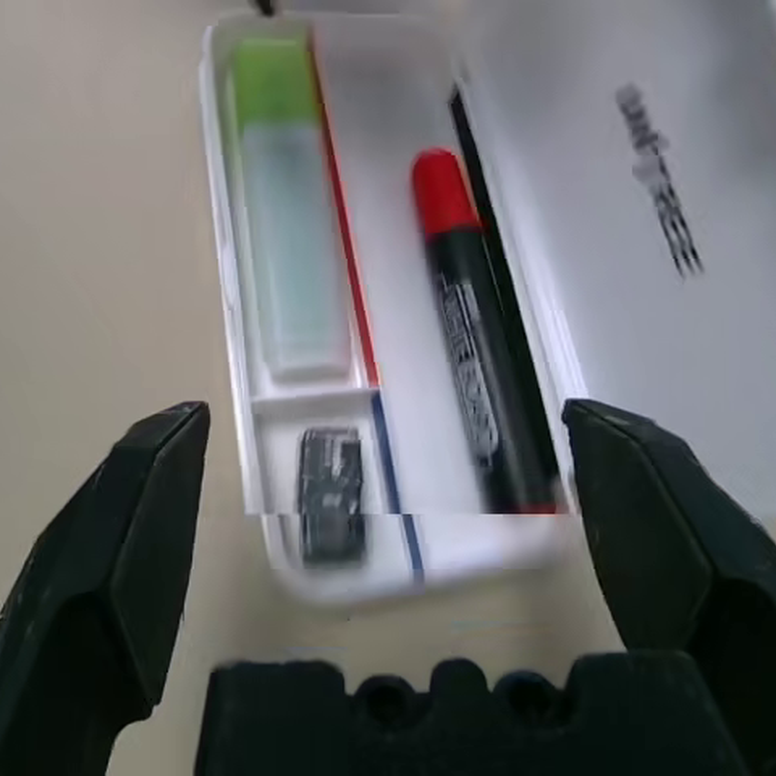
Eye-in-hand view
[request] How wide does the hand have to open to take the marker (centimeters)?
[reply] 1.8 centimetres
[request] Quick one: depth of the marker?
(A) 11.6 centimetres
(B) 17.1 centimetres
[reply] B
